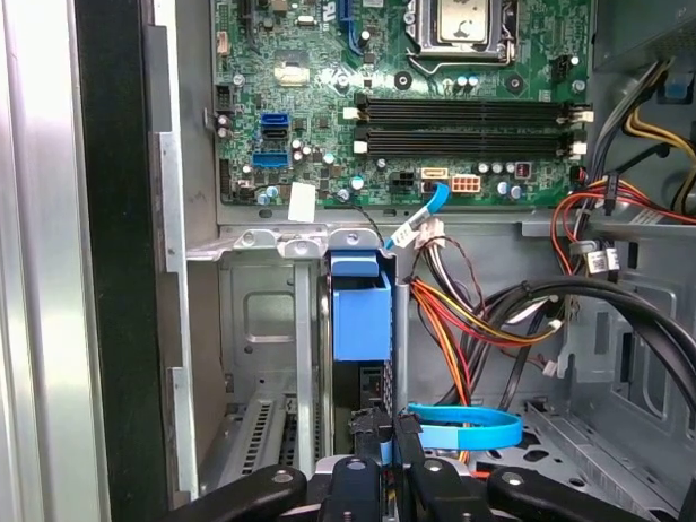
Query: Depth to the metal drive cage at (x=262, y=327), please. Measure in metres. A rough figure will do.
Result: Around 0.32 metres.
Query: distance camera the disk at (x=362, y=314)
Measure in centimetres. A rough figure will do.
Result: Around 16 centimetres.
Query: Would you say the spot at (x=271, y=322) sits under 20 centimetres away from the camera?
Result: No.
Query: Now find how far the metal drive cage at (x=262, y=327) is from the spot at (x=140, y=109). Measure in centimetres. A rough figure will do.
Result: Around 21 centimetres.
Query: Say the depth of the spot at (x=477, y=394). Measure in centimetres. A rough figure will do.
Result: Around 34 centimetres.
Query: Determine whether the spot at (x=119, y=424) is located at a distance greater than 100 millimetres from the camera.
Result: Yes.
